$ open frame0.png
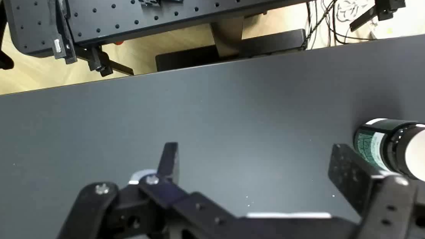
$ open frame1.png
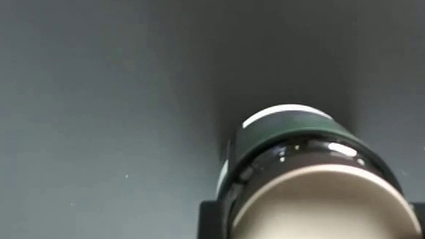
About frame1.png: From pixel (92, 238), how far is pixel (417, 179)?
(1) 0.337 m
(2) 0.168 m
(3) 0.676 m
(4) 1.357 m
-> 2
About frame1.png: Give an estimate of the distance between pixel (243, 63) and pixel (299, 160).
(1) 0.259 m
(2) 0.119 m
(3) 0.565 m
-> 2
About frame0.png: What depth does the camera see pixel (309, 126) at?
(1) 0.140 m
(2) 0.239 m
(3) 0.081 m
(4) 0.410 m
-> 4
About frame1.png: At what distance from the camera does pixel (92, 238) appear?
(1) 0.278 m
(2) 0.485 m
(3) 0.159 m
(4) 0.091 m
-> 1
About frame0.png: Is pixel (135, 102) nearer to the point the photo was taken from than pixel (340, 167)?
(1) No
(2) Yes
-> 1
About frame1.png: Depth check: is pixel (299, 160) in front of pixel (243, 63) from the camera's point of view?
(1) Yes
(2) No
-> 1
